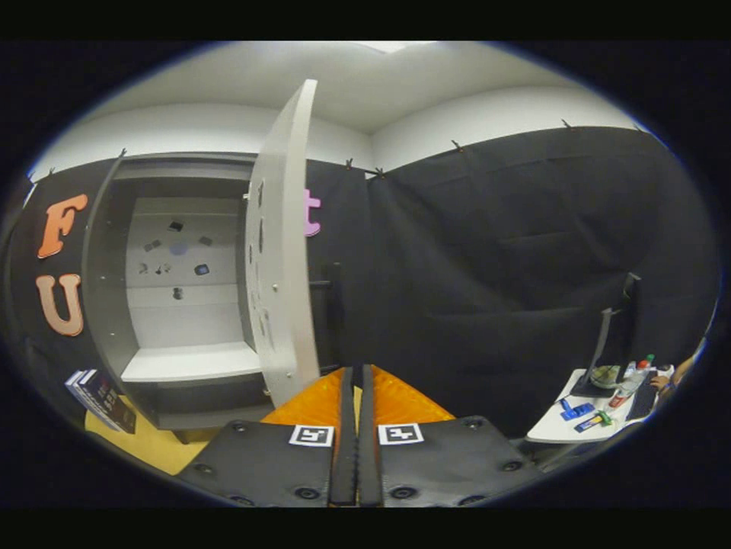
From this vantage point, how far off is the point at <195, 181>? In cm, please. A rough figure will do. 48 centimetres.
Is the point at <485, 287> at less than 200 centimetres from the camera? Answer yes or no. Yes.
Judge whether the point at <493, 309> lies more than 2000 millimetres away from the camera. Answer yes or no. No.
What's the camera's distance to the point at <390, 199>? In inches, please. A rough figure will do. 48 inches.
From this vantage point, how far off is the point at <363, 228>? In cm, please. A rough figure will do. 125 centimetres.
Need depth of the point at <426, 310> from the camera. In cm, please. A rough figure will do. 108 centimetres.
